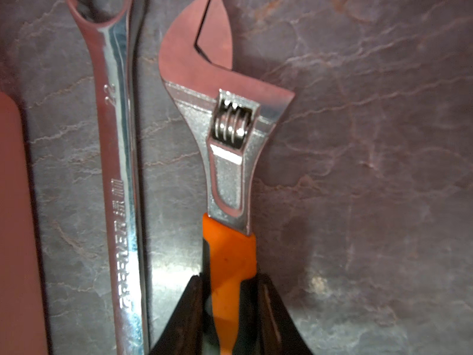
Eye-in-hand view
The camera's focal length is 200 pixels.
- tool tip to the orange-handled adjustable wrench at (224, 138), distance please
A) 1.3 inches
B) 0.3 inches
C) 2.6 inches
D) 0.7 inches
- C)
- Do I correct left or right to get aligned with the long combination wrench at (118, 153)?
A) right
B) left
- B)
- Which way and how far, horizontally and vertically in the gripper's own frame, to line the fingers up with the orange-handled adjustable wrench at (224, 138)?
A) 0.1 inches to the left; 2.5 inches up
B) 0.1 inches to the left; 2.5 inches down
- A)
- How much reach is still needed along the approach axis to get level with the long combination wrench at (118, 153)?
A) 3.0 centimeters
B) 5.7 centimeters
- A)
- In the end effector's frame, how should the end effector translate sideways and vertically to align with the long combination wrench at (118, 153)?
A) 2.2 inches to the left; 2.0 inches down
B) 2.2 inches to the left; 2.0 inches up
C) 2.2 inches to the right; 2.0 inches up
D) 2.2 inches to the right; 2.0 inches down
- B)
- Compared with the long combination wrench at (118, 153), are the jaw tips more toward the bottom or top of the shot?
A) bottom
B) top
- A)
